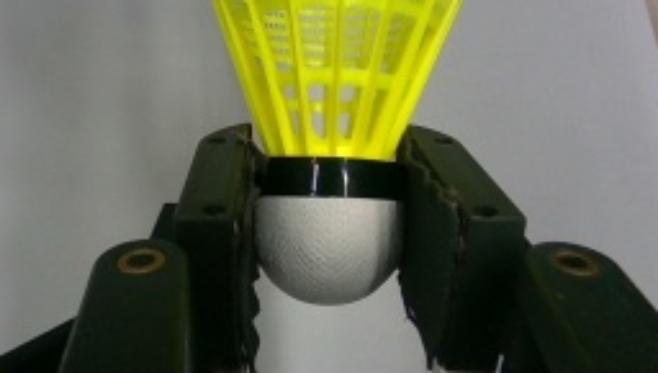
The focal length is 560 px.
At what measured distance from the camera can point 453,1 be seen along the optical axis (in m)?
0.09

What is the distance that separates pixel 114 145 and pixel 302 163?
13.0 centimetres

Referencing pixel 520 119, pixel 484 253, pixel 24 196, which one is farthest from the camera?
pixel 520 119

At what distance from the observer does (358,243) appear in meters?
0.09

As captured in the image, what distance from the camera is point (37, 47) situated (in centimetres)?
20.2

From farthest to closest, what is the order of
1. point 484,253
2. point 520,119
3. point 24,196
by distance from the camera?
point 520,119 → point 24,196 → point 484,253

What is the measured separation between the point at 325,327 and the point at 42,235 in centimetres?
10.5

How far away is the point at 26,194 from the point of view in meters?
0.19

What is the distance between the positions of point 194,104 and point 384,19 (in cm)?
12.9

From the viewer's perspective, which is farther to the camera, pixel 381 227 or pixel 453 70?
pixel 453 70

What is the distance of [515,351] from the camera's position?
78mm

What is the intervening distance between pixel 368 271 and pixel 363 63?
34mm

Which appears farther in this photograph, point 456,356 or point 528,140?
point 528,140

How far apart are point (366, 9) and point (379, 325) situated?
132 millimetres

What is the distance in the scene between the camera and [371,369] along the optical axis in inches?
7.60

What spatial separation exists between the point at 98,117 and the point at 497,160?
0.15m

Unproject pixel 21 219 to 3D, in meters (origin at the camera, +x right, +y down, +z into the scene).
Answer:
(-0.110, 0.012, 0.191)

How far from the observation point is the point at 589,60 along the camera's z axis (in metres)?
0.22

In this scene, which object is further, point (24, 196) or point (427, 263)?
point (24, 196)

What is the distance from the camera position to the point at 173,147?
0.20 metres

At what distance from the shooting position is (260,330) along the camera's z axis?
0.19 m

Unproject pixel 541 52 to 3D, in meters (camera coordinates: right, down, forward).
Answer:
(0.080, -0.051, 0.218)

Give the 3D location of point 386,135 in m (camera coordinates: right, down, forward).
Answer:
(0.010, -0.009, 0.096)
